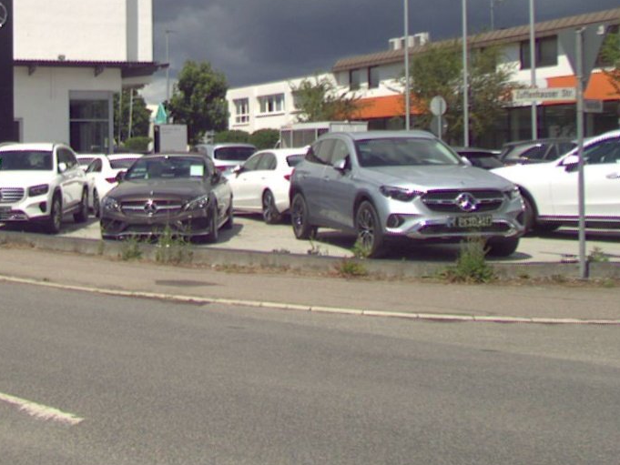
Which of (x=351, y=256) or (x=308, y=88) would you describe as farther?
(x=308, y=88)

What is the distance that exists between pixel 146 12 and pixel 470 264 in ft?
105

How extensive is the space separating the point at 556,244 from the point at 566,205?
3.76 feet

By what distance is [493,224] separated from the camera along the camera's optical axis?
37.8 feet

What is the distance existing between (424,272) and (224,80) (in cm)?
3160

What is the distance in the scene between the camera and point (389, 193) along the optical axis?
1153 centimetres

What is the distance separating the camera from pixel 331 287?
1066cm

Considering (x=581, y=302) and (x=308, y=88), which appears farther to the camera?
(x=308, y=88)

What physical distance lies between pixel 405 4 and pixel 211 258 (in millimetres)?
19672

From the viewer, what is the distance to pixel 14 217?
50.0ft

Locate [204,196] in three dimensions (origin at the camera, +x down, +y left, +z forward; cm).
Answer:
(-52, 159, 1380)

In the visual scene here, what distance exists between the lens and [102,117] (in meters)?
40.9

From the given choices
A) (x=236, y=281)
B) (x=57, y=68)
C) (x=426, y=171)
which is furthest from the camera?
(x=57, y=68)

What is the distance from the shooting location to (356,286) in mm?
10696

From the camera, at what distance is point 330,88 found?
206 feet

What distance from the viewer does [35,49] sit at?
3746cm

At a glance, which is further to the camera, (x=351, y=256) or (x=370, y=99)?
(x=370, y=99)

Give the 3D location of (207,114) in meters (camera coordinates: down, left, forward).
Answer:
(-5.13, 4.58, 40.98)

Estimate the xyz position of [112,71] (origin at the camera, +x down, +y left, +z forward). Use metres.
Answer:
(-6.93, 8.66, 39.50)

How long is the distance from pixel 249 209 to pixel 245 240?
4.13 metres

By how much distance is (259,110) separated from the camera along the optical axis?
238 feet

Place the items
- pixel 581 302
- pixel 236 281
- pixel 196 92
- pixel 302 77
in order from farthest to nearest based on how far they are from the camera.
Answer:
pixel 302 77
pixel 196 92
pixel 236 281
pixel 581 302

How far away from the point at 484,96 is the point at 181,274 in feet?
112
